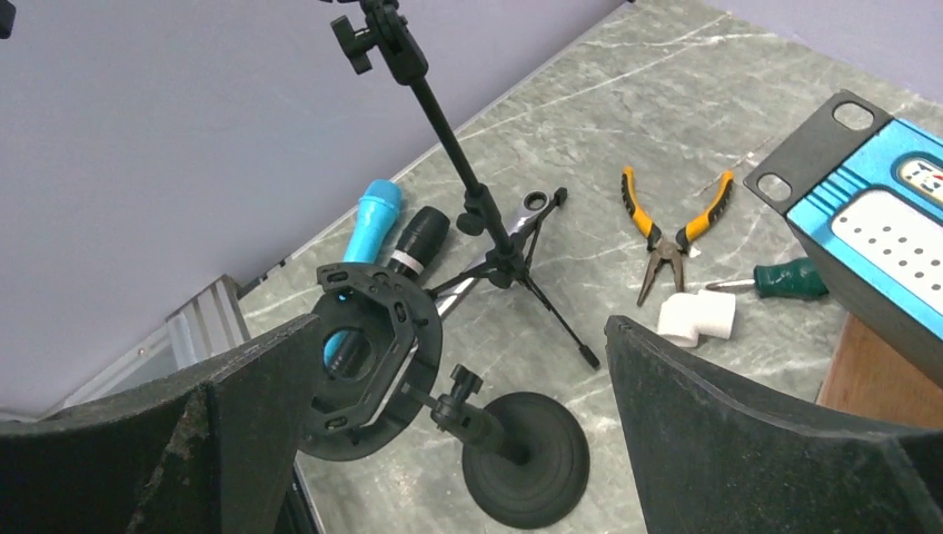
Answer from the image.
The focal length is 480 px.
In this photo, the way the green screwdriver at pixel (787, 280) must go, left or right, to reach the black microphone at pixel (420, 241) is left.
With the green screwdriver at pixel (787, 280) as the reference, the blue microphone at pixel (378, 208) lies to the left in the picture.
